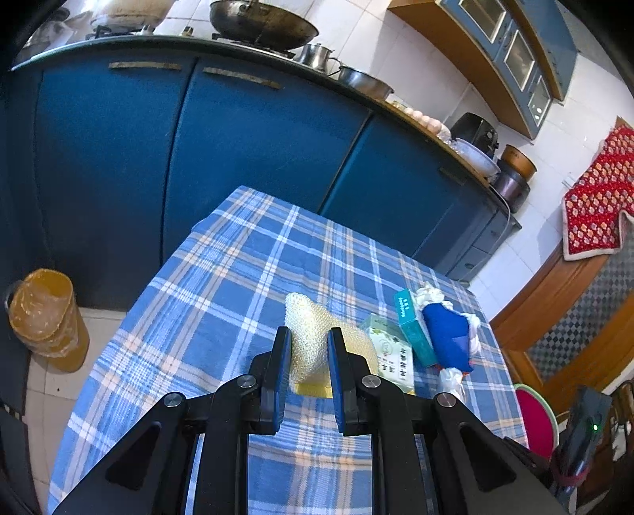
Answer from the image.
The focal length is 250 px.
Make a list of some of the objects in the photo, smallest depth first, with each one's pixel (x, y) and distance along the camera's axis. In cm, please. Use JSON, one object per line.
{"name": "white green box", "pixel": [394, 355], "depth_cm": 22.3}
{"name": "teal box", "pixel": [413, 327], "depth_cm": 22.5}
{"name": "blue cloth pouch", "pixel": [448, 330], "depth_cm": 22.6}
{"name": "egg", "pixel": [434, 126], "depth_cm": 57.0}
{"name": "metal pot", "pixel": [375, 88], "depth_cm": 61.6}
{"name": "metal pot", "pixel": [483, 164], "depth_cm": 66.9}
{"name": "black air fryer", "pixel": [471, 128], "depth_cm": 79.9}

